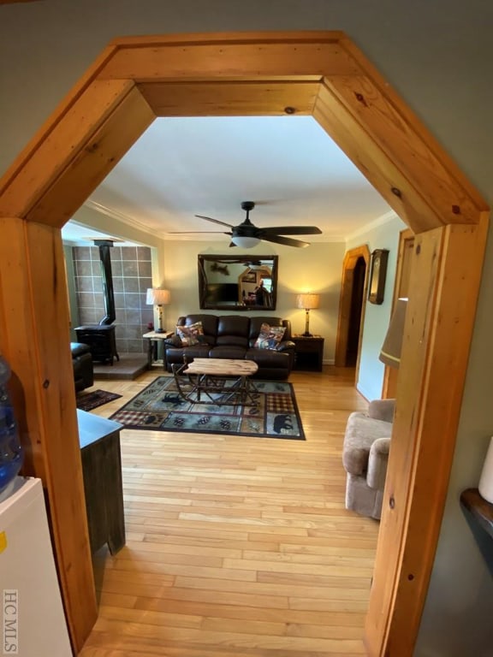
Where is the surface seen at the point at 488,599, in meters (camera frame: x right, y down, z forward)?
(0.91, 1.02, 1.04)

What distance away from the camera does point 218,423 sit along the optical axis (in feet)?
10.3

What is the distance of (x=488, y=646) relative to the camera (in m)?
1.09

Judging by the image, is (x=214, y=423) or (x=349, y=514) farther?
(x=214, y=423)

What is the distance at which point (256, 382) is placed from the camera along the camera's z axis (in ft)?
14.7

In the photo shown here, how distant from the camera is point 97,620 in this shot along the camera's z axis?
4.25ft

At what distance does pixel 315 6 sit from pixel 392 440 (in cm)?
143

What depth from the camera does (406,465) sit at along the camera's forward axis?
0.99 m

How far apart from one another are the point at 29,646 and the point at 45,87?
1.76 metres

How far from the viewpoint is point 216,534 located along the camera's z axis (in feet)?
5.80

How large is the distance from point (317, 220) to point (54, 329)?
3840mm

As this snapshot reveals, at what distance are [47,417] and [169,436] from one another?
2040 millimetres

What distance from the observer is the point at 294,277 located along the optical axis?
17.8 feet

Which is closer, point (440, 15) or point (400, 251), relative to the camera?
point (440, 15)

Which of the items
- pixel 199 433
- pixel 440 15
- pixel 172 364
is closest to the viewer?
pixel 440 15

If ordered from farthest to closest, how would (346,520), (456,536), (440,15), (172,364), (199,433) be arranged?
(172,364) → (199,433) → (346,520) → (456,536) → (440,15)

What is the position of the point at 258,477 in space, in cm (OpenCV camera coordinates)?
(10, 123, 229)

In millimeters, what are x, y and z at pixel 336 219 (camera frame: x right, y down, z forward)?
(1295, -1565, 3973)

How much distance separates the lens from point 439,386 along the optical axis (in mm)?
875

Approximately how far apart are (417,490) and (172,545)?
1.49 meters

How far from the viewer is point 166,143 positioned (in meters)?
1.84

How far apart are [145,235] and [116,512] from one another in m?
4.12
